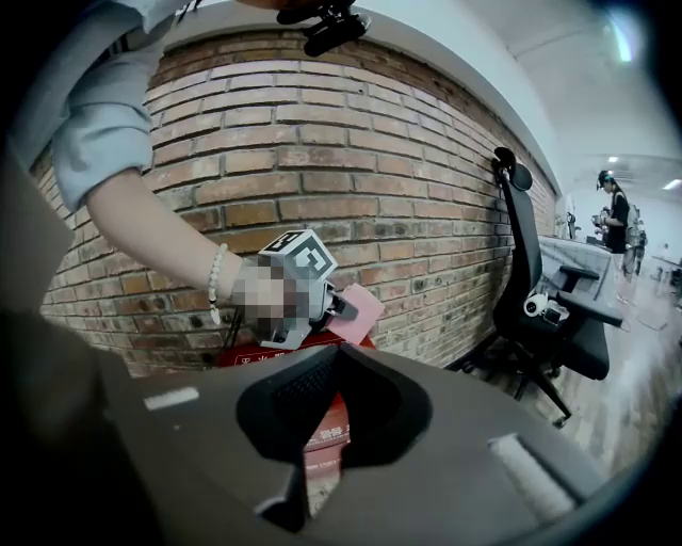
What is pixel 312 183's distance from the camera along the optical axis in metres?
0.338

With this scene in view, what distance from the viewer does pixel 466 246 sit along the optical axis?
1.772ft

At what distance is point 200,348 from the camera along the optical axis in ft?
1.079

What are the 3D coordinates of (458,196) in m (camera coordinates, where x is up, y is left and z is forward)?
(0.262, -0.424, 0.479)

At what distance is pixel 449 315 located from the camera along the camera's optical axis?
596 millimetres

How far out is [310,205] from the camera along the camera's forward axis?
0.347 meters

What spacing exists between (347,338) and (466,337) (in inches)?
32.10

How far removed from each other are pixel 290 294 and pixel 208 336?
336mm

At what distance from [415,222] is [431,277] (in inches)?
7.91

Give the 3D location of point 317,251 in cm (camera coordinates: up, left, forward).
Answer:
(2.4, 3.4, 21.5)

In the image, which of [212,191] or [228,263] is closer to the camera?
[228,263]

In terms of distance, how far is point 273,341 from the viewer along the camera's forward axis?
198 mm

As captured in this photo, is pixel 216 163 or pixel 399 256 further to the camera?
pixel 399 256

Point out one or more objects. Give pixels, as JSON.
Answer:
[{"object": "black office chair", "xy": [584, 350]}]

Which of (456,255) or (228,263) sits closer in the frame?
(228,263)

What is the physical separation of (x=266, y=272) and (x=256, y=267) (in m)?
0.015

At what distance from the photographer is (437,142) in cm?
40.8

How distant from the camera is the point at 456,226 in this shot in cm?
50.1
